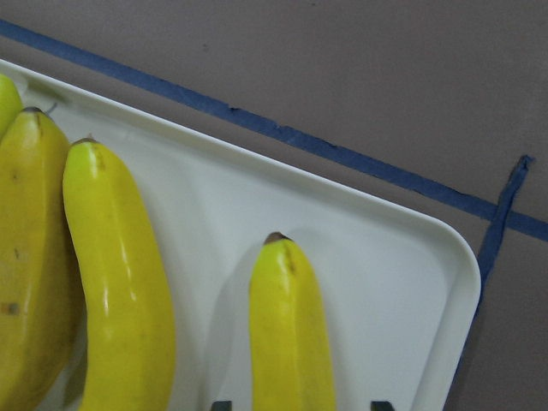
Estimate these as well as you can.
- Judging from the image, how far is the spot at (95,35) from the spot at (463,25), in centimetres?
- 22 cm.
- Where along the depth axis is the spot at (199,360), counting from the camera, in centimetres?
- 22 cm.
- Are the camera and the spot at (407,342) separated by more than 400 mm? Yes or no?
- No.
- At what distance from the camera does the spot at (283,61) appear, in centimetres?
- 24 cm.
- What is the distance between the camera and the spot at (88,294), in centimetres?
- 19 cm.
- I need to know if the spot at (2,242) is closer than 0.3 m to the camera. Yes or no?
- Yes.
